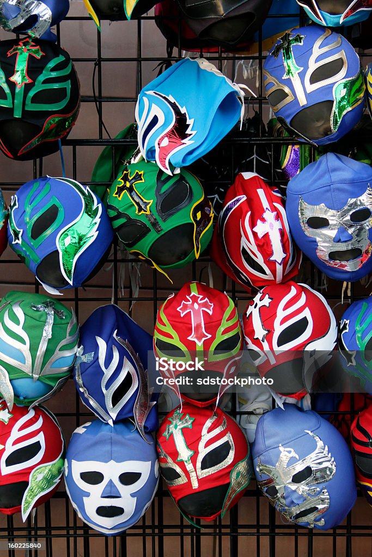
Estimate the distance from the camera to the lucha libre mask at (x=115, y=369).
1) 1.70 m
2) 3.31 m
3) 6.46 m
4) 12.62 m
1)

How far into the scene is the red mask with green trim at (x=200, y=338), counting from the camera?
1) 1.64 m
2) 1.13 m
1)

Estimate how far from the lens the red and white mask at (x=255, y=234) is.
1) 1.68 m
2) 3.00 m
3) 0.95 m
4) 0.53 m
1)

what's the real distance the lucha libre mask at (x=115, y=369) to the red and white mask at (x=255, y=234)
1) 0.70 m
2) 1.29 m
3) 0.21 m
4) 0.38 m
4)

